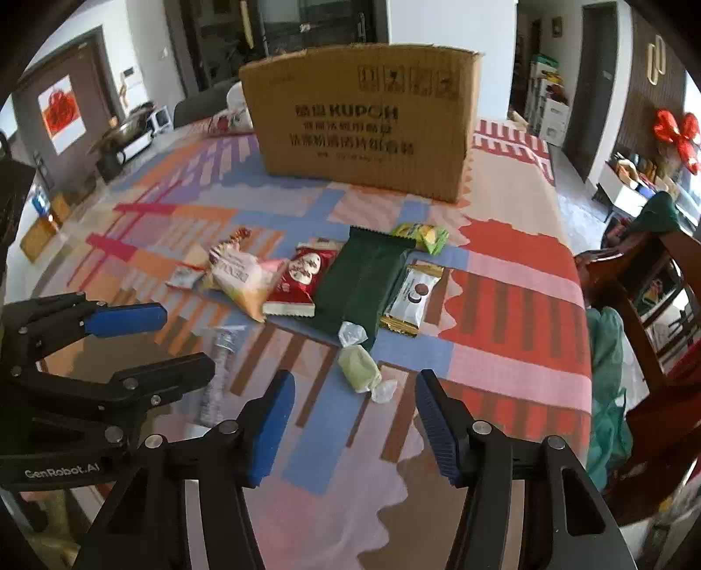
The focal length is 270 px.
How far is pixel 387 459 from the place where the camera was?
122 mm

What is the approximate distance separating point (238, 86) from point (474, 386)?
672 mm

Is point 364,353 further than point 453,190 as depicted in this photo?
No

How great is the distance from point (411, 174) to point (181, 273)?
0.752 ft

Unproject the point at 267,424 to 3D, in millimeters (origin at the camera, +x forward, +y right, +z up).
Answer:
(79, -28, -40)

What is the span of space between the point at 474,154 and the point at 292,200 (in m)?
0.258

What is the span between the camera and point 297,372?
6.09 inches

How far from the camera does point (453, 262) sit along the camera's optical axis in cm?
19.5

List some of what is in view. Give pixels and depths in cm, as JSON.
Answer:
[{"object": "pale green twist-wrapped candy", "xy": [359, 368], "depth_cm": 14.0}, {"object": "dark green packet", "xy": [359, 289], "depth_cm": 17.3}, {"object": "red packet", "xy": [302, 276], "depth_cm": 17.2}]

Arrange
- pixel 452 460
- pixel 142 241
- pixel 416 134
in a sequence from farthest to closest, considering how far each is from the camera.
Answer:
pixel 142 241 → pixel 416 134 → pixel 452 460

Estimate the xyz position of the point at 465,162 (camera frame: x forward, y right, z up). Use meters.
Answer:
(0.198, 0.096, 0.121)

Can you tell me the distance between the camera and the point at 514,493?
3.93 inches

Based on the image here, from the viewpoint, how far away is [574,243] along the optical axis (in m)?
1.194

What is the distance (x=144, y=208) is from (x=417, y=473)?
483mm

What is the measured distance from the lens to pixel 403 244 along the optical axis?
0.194 m

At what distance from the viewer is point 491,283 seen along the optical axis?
0.592 feet

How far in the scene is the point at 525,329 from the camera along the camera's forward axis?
6.14 inches

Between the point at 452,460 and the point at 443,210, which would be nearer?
the point at 452,460
